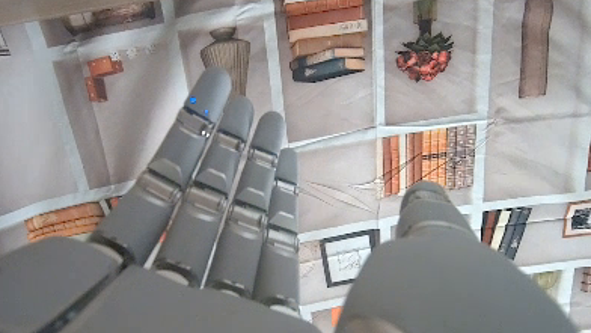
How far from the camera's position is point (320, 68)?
0.568m

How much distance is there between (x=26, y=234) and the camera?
1.662ft

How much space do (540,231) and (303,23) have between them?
1.943ft

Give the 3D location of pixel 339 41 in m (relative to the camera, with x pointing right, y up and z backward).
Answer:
(0.067, 0.179, -0.567)

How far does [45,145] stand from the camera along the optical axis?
1.638ft

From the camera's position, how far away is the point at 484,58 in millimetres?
620

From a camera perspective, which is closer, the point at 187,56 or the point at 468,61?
the point at 187,56

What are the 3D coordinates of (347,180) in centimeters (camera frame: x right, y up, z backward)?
(9.0, -2.5, -60.7)

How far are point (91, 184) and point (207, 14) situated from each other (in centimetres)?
30.7

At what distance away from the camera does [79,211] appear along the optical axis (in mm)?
522

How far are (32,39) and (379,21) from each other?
51.6cm

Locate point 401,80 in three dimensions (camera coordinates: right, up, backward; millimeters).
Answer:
(174, 128, -598)

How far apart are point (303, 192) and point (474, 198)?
0.328 m

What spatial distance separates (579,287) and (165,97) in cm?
89.5

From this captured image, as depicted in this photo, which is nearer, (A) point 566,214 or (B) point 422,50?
(B) point 422,50

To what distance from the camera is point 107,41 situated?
496mm

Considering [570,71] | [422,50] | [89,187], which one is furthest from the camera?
[570,71]

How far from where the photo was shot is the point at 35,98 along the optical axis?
48.5 cm

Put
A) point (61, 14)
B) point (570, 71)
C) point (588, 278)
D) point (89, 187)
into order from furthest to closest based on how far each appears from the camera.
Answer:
1. point (588, 278)
2. point (570, 71)
3. point (89, 187)
4. point (61, 14)

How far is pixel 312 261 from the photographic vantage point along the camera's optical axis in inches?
24.40

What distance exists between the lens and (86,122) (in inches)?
20.00

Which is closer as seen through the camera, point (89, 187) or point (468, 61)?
point (89, 187)

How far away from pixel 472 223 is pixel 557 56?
29.8cm
